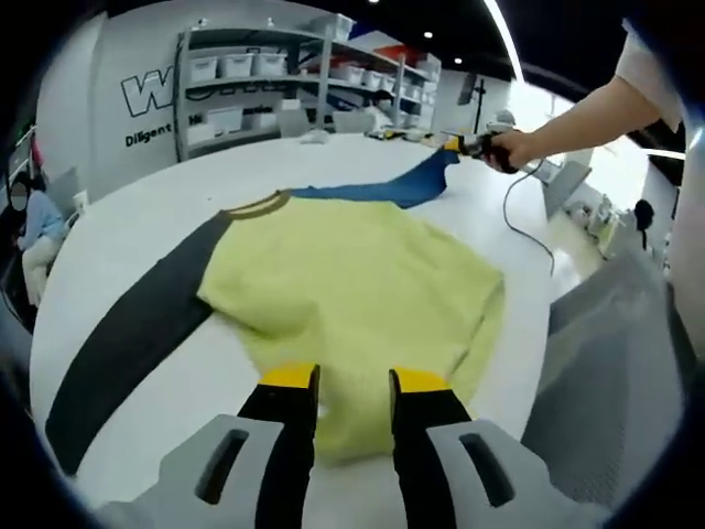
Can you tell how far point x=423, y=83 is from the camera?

358.9 cm.

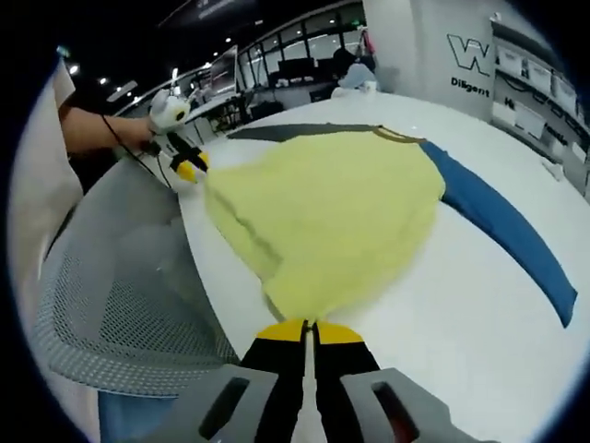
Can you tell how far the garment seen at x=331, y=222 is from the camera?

21.6 cm.

